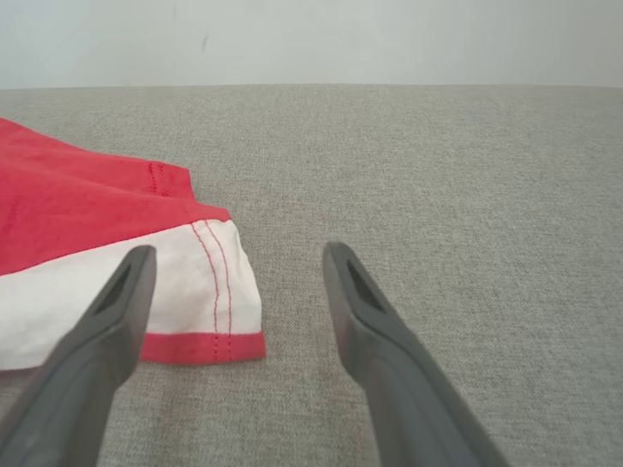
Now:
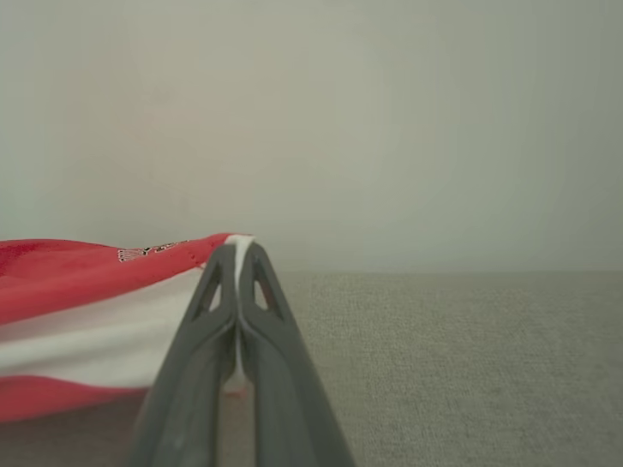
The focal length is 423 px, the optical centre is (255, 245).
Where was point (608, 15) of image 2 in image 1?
out of view
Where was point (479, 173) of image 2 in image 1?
[453, 2]
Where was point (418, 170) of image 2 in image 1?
out of view
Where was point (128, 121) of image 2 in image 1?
out of view
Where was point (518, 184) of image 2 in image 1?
[484, 13]
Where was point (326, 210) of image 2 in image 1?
[321, 39]
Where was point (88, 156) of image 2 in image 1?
out of view
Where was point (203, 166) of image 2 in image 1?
out of view
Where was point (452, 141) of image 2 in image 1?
out of view
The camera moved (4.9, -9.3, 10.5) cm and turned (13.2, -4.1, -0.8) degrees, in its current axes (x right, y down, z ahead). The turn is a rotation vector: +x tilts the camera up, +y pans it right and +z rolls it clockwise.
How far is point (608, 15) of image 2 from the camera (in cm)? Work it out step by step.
Same point in image 1: out of view, so can't triangulate
Depth by eye ≈ 34.5 cm
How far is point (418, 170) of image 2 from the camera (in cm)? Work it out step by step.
Same point in image 1: out of view, so can't triangulate
Depth by eye ≈ 43.2 cm
